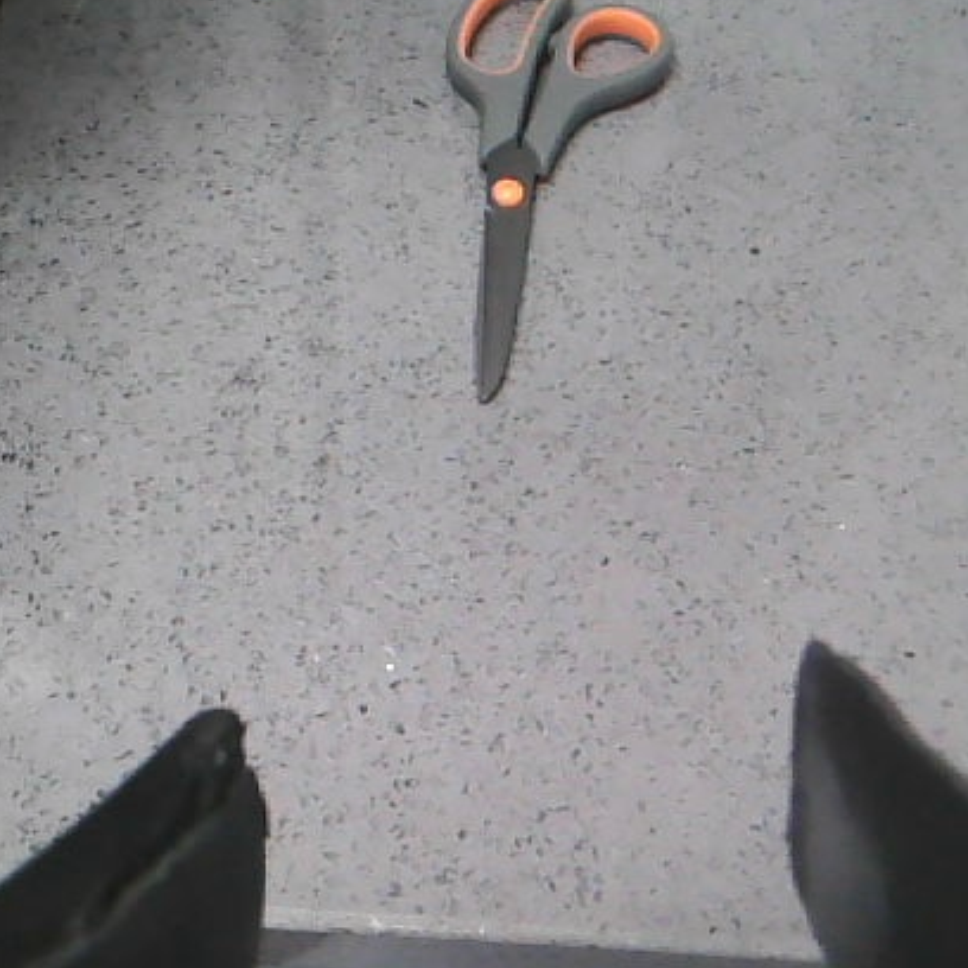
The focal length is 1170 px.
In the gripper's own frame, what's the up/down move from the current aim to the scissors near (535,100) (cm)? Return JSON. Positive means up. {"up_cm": 4.7}
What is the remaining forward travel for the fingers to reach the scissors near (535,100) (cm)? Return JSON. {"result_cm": 32.1}
